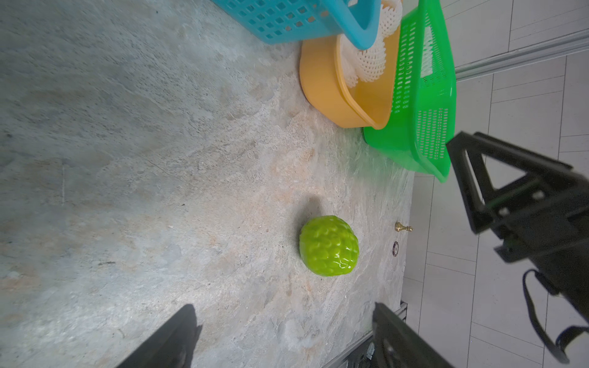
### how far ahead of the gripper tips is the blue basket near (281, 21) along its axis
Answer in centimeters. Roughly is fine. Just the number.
15

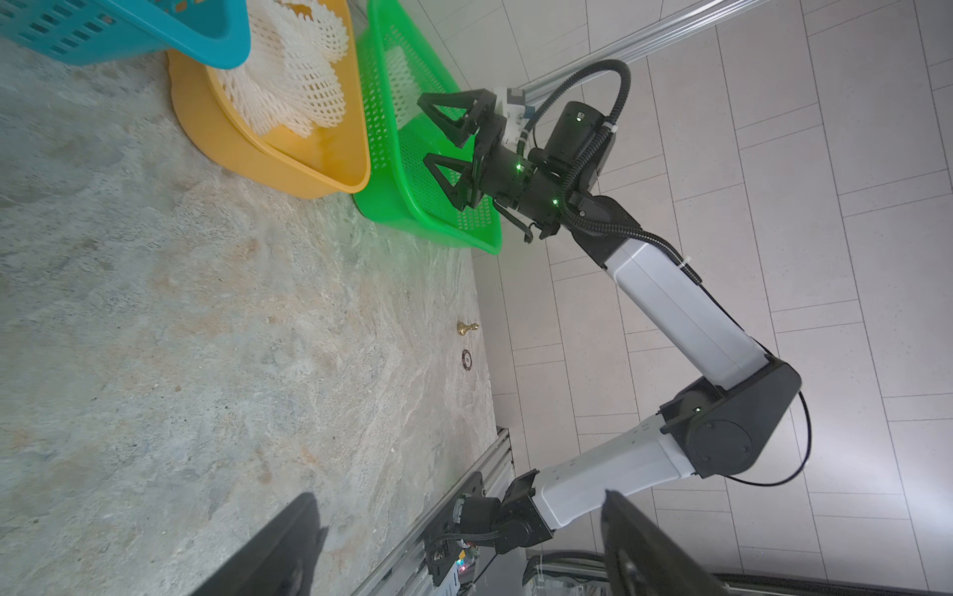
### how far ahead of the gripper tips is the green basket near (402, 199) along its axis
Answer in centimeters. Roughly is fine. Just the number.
32

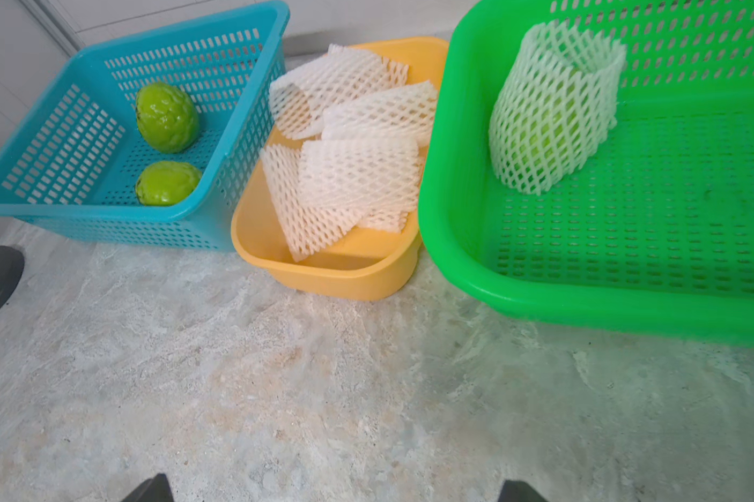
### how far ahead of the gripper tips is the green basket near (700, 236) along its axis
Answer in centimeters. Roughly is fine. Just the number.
18

